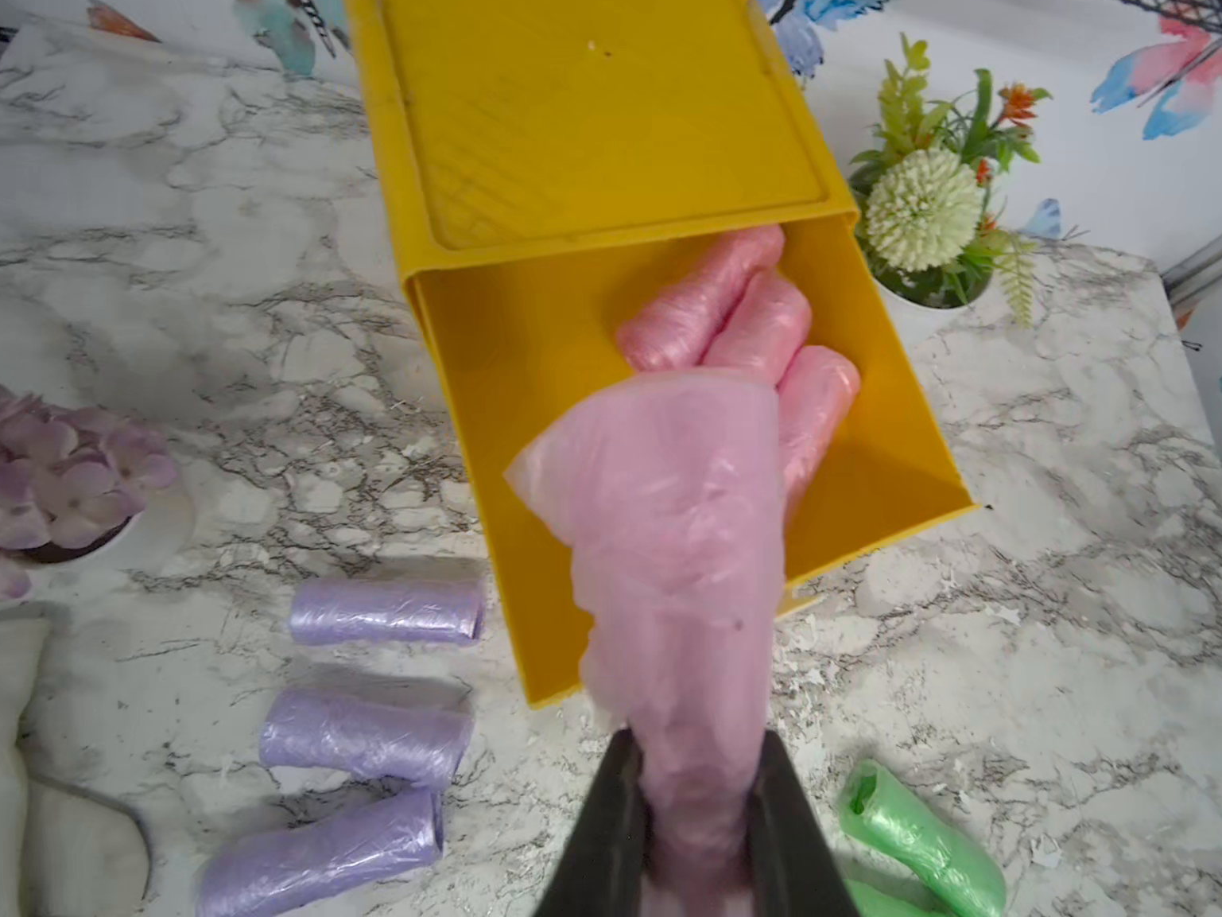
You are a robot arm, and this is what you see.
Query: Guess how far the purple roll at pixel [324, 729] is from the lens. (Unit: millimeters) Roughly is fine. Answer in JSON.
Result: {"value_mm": 287}
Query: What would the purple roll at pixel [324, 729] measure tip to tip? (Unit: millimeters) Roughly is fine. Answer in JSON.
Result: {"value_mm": 103}
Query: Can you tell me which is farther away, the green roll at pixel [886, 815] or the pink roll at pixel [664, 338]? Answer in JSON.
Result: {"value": "green roll"}
